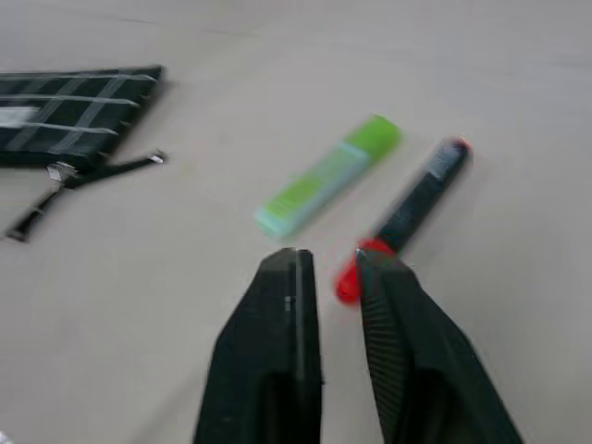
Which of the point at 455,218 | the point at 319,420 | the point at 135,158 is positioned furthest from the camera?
the point at 135,158

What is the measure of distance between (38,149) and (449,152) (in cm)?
28.0

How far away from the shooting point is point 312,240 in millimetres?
190

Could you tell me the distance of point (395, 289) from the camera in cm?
7.3

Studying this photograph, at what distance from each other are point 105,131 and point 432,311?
0.894 feet

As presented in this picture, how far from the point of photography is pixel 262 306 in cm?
6.8

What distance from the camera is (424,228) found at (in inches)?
7.33

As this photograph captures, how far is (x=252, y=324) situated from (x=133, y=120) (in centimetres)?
27.8

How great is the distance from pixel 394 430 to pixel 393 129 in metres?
0.194

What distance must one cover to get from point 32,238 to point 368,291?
224 millimetres

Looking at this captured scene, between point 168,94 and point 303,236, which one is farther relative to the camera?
point 168,94

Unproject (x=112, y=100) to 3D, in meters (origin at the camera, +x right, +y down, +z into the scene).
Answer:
(-0.147, -0.100, 0.297)

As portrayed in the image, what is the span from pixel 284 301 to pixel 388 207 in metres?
0.141

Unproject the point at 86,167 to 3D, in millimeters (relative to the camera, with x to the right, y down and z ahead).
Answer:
(-145, -38, 256)

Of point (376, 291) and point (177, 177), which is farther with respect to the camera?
point (177, 177)

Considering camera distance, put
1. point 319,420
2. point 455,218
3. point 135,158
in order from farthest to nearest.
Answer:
1. point 135,158
2. point 455,218
3. point 319,420

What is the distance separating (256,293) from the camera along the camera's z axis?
7.1cm

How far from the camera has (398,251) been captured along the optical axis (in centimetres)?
17.6

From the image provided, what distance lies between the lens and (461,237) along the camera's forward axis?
0.180m

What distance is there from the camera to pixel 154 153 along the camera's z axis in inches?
10.27

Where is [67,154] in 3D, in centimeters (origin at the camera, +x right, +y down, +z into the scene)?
(-15.8, -4.7, 25.5)

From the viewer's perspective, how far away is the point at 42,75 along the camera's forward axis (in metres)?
0.344

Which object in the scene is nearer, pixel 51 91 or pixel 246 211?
pixel 246 211
